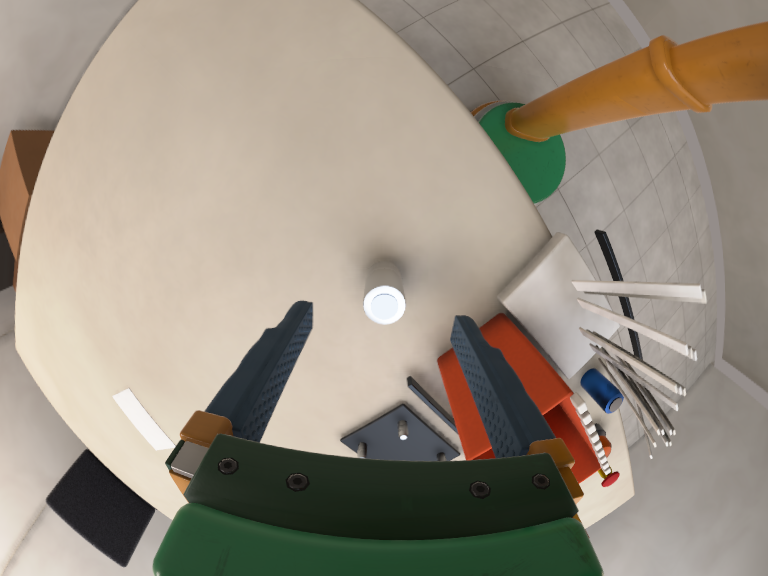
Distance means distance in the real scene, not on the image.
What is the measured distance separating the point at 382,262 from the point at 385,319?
0.091 m

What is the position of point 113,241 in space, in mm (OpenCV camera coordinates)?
(-467, -80, 350)

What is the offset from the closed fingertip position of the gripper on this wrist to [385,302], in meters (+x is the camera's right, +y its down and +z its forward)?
(0.002, -0.005, 0.122)

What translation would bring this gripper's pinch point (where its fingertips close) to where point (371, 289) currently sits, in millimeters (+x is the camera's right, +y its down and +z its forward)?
(-12, -18, 122)

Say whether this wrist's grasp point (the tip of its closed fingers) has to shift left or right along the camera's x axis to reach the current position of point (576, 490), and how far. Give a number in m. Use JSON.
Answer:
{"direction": "right", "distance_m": 0.052}

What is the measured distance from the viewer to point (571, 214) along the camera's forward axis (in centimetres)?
106.1

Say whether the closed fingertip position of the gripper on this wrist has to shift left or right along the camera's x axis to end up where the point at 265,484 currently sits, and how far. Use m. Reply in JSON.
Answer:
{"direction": "left", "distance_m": 0.023}

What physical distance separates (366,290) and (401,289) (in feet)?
0.117

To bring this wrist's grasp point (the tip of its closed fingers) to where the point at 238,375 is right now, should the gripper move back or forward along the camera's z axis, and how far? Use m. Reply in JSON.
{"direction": "back", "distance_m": 0.076}

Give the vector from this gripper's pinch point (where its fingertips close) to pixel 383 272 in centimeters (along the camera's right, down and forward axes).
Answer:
(0.0, -3.7, 15.7)

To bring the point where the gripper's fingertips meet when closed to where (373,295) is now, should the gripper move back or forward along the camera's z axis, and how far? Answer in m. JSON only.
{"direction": "forward", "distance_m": 0.123}

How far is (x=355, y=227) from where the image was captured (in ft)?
1.166

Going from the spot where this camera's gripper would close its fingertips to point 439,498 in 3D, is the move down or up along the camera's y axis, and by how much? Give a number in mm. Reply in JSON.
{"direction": "down", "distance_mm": 22}

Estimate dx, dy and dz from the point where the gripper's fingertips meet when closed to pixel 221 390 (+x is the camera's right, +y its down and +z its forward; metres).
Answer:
(-0.053, 0.014, -0.085)

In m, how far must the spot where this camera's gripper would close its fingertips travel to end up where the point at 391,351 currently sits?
0.254

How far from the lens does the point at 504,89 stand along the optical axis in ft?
2.967

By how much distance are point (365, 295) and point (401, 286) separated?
43mm

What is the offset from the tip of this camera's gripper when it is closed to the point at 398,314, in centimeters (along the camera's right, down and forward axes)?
(1.5, 0.7, 13.1)

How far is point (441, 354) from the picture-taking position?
1.356ft

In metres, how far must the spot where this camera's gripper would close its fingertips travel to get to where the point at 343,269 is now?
0.216
